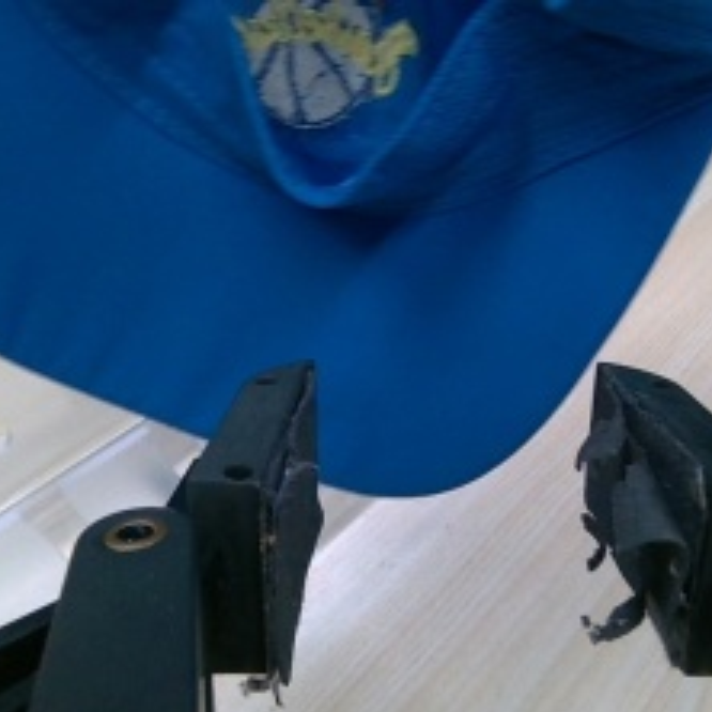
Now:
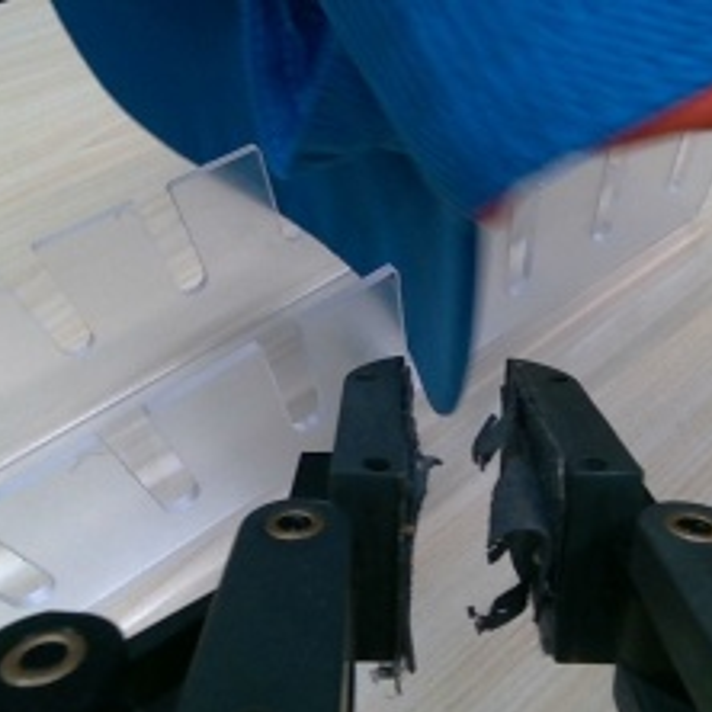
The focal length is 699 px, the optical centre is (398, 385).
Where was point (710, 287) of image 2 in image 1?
hidden
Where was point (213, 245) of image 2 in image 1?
[12, 407]
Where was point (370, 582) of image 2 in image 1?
on the gripper
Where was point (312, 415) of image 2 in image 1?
hidden
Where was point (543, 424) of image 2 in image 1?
on the gripper
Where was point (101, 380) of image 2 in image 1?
out of view
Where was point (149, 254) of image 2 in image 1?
out of view
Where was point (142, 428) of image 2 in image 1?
out of view
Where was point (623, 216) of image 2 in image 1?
hidden
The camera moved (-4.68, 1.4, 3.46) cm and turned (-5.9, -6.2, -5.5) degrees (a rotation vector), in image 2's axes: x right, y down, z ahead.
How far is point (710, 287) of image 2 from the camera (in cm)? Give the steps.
Match in image 1: hidden, so can't triangulate
Depth ≈ 25.5 cm
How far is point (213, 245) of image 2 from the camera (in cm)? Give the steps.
Match in image 1: (12, 407)
Lens distortion: small
Corrected for the turn = (12, 407) rotated by (5.9, 6.2, 5.5) degrees = (107, 304)
Parallax in x = 107 - 213 = -106 px
Pixels from centre = 107 - 398 = -291 px
Depth = (focal length × move right - pixels from centre × move ahead) / parallax = (699 × (-4.68) - (-291) × 3.46) / (-106) = (-3271.32 - (-1006.86)) / (-106) = -2264.46 / (-106) = 21.4 cm
